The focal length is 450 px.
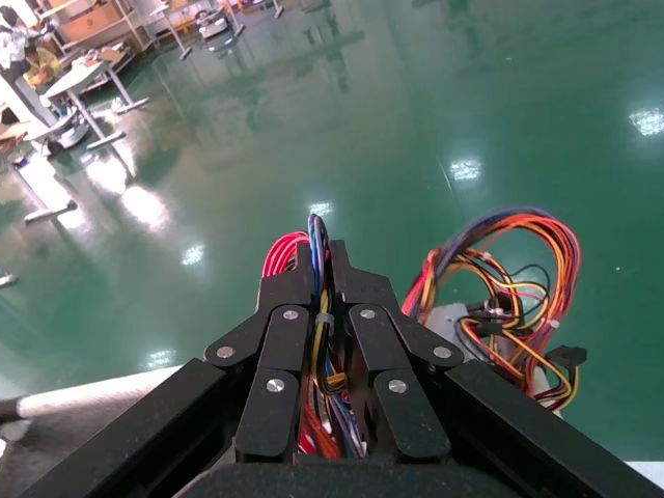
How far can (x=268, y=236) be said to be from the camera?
2378 mm

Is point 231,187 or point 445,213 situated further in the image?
point 231,187

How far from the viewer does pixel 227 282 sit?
2238 millimetres

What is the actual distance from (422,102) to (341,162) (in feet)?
2.099

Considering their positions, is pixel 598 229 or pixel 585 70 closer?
pixel 598 229

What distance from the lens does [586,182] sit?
1.796 m

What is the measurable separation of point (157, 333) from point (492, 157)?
180.8cm

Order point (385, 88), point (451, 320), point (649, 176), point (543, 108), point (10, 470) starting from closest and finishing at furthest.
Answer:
point (451, 320) → point (10, 470) → point (649, 176) → point (543, 108) → point (385, 88)

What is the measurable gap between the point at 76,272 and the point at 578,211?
107.88 inches

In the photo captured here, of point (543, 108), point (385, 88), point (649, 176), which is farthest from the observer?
point (385, 88)

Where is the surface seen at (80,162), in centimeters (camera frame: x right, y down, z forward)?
(-247.7, -85.5, 424.2)

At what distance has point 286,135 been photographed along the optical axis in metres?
3.135

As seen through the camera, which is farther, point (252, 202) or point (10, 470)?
point (252, 202)

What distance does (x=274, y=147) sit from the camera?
3058 millimetres

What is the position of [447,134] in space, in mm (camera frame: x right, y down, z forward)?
(604, -606, 2445)

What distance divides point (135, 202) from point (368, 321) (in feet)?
11.175

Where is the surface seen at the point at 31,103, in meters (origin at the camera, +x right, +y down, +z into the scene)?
(-3.249, -1.582, 4.608)

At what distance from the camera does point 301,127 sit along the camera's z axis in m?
3.133

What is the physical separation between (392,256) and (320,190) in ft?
2.321

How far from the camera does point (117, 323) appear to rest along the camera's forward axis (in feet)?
7.441

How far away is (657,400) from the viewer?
1.147 meters

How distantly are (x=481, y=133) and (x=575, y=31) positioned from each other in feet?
3.305

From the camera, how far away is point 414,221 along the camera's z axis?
6.859 ft
